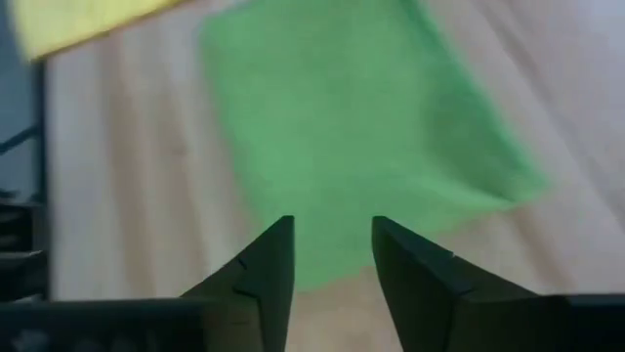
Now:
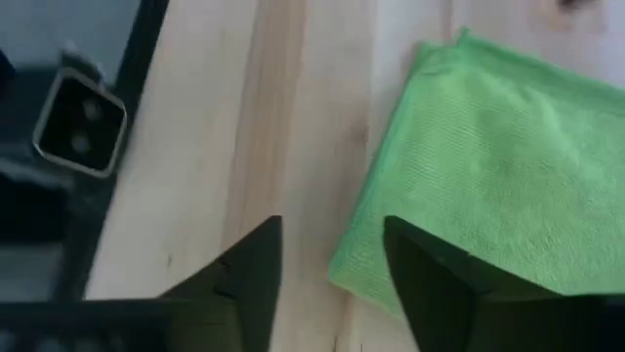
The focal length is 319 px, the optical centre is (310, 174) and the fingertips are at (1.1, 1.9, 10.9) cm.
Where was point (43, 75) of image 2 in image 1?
out of view
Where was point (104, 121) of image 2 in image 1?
[23, 219]
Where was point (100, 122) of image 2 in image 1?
[18, 221]
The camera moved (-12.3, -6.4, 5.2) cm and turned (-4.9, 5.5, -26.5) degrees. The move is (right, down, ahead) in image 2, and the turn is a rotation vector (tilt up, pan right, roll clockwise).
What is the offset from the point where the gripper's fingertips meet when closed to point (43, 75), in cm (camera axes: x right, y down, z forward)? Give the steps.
In image 1: out of view, so can't triangulate
Depth ≈ 14.2 cm
Right of the camera = (x − centre x) × depth / focal length = (43 − 310) × 14.2 / 319 = -11.9 cm
Down from the camera = (y − centre y) × depth / focal length = (75 − 174) × 14.2 / 319 = -4.4 cm
Offset = (right, down, depth) − fingertips = (-11.9, -4.4, 14.2) − (1.1, 1.9, 10.9) = (-13.0, -6.3, 3.3) cm
Is that point where the fingertips would close? no
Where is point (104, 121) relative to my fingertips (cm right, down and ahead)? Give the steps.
In image 1: (23, 219)
Lens distortion: small
Without the rotation = (23, 219) rotated by (4.9, -5.5, 26.5) degrees = (-22, 41)
Shift in x = -22 − 104 = -126 px
Pixels from centre = -22 − 310 = -332 px
Depth = (focal length × move right − pixels from centre × move ahead) / shift = (319 × (-12.3) − (-332) × 5.2) / (-126) = (-3923.7 − (-1726.4)) / (-126) = -2197.3 / (-126) = 17.4 cm
Right of the camera = (x − centre x) × depth / focal length = (104 − 310) × 17.4 / 319 = -11.2 cm
Down from the camera = (y − centre y) × depth / focal length = (121 − 174) × 17.4 / 319 = -2.9 cm
Offset = (right, down, depth) − fingertips = (-11.2, -2.9, 17.4) − (1.1, 1.9, 10.9) = (-12.3, -4.8, 6.5) cm
Is that point where the fingertips would close? no
